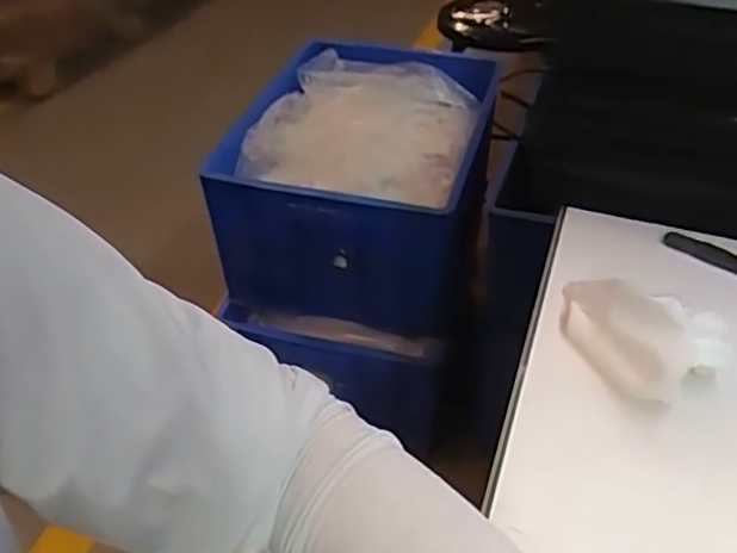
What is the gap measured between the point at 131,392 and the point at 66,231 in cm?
6.3

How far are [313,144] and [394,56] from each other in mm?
313

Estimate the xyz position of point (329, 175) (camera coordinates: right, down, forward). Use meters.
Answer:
(-0.064, -0.167, 1.167)

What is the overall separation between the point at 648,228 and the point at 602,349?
13.9 centimetres

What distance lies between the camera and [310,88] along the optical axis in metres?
1.304

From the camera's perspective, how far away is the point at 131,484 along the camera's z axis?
26.2 cm

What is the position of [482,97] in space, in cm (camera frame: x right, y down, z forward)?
(20.5, -32.4, 127.3)

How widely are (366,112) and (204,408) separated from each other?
102.4cm

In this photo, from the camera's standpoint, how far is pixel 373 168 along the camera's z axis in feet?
3.786

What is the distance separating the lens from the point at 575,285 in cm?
43.8

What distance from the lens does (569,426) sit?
1.273 ft

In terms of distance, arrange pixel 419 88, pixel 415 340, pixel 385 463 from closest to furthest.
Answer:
pixel 385 463, pixel 415 340, pixel 419 88

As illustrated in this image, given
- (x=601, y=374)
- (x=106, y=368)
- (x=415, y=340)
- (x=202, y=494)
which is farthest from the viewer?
(x=415, y=340)

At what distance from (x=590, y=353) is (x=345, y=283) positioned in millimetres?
743

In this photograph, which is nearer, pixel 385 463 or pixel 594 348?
pixel 385 463

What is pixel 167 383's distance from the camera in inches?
10.36

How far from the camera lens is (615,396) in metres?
0.384

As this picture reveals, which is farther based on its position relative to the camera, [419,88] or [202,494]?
[419,88]

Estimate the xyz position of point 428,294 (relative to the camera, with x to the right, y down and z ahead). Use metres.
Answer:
(0.088, 0.027, 1.034)

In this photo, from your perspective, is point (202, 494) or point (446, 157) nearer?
point (202, 494)

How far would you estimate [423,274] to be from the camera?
3.301ft

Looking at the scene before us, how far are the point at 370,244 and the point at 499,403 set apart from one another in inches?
12.53

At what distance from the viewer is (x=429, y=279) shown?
39.48 inches
